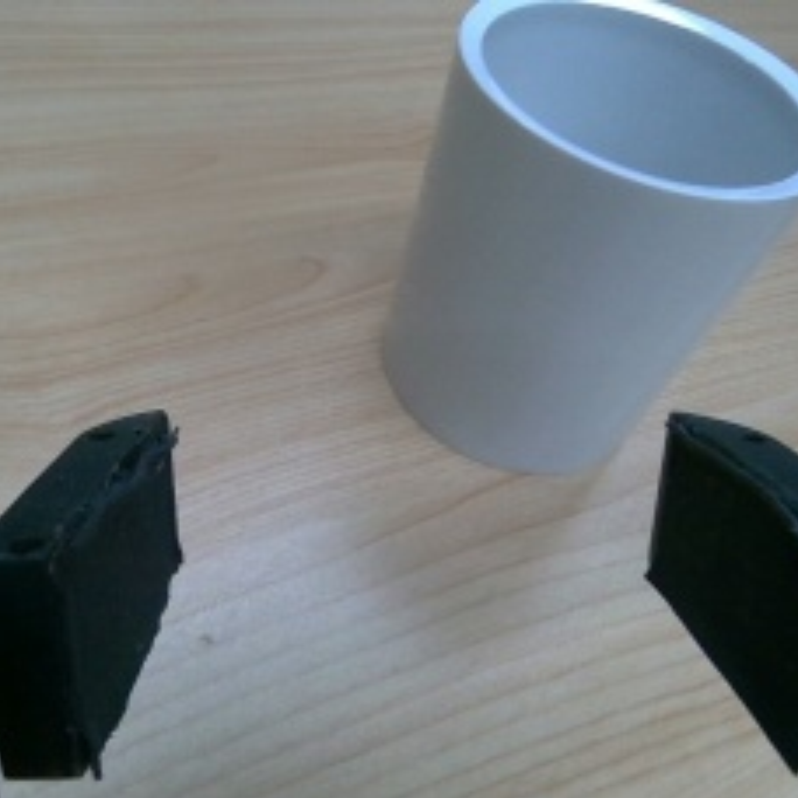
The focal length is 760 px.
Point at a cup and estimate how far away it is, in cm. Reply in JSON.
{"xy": [600, 225], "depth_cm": 15.0}
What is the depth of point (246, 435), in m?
0.21
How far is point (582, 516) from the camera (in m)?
0.21
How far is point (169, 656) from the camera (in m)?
0.17
